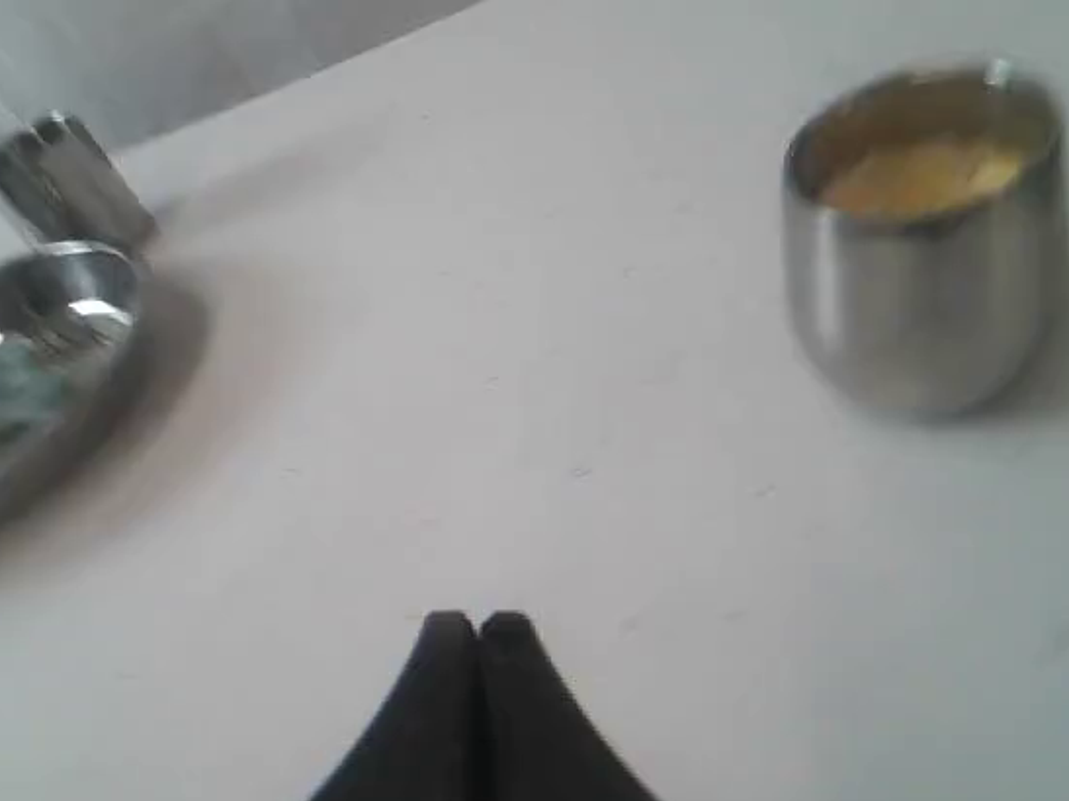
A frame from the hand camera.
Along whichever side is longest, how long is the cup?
0.101 metres

